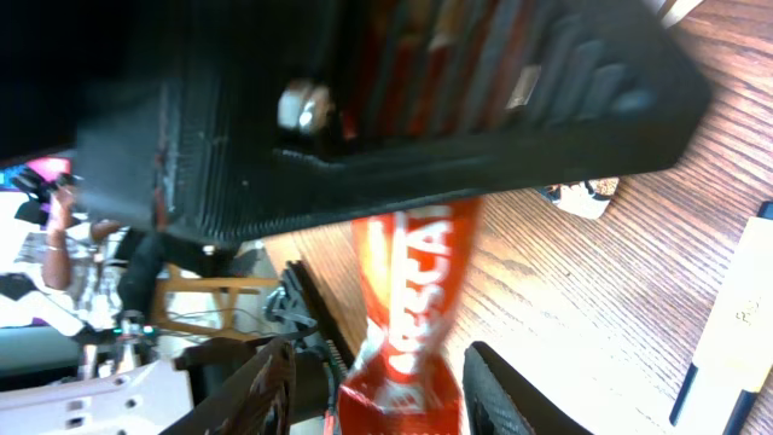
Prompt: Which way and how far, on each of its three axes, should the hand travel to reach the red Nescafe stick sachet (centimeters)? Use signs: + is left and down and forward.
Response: (-0.4, +0.4, -0.7)

